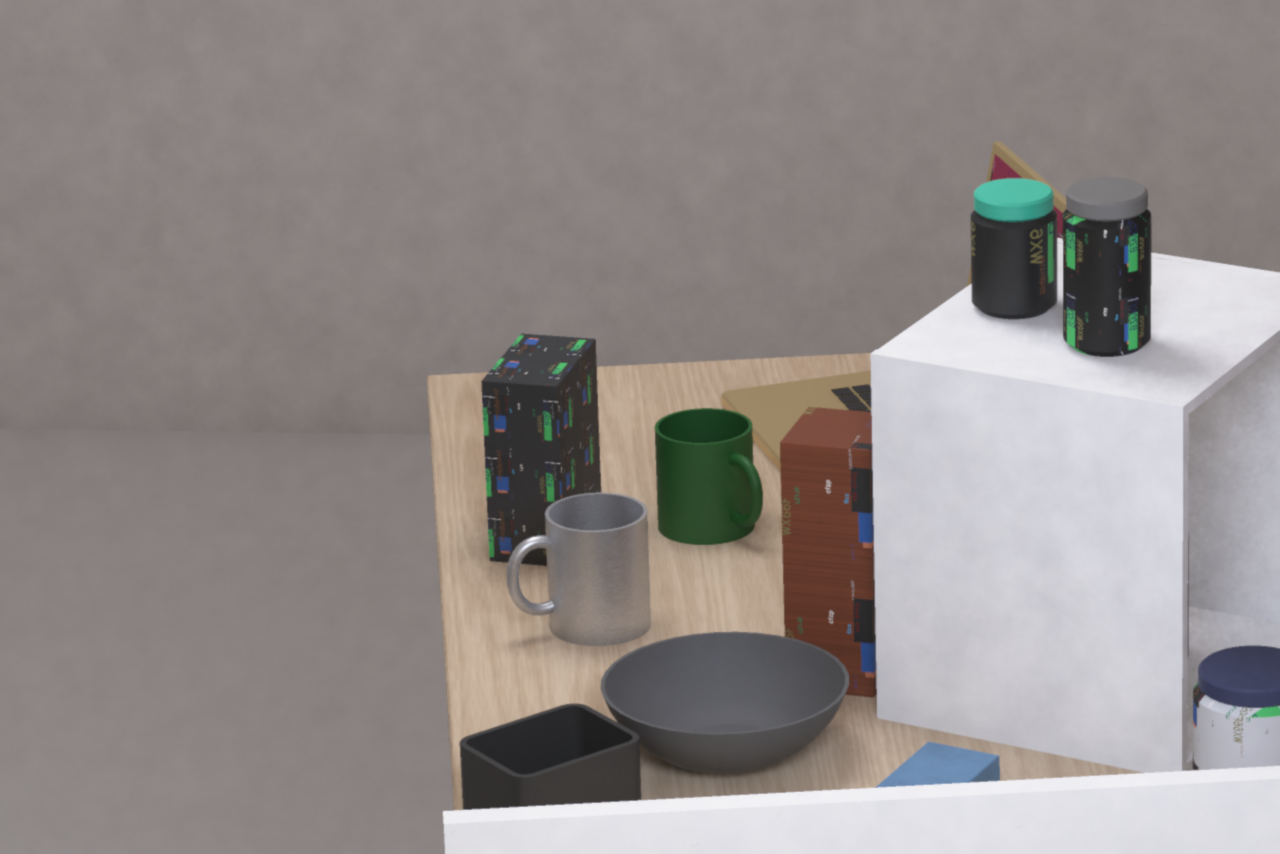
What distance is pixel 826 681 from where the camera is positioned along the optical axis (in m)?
4.331

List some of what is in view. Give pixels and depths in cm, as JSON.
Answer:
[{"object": "mug", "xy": [591, 569], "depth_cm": 448.3}, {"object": "box", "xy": [831, 539], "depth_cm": 435.9}]

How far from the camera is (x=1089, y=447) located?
4.183 meters

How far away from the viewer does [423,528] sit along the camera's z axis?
6.854 meters

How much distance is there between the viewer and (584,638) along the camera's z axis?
450.7 centimetres

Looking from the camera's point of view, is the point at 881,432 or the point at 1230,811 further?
the point at 881,432

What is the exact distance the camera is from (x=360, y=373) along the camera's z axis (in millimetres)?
7120

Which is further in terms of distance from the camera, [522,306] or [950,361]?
[522,306]

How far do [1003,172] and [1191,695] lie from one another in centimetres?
73.9

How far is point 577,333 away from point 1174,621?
2918mm

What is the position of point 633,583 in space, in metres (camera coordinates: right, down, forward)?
(-0.005, 0.125, 4.500)

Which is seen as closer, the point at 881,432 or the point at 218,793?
the point at 881,432

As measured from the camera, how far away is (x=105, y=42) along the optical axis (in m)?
6.996

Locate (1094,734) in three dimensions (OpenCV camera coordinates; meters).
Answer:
(0.344, 0.232, 4.267)

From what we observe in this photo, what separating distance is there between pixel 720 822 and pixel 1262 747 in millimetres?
467

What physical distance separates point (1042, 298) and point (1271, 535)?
12.10 inches

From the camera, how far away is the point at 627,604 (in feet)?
14.770

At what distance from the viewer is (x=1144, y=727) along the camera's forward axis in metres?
4.243
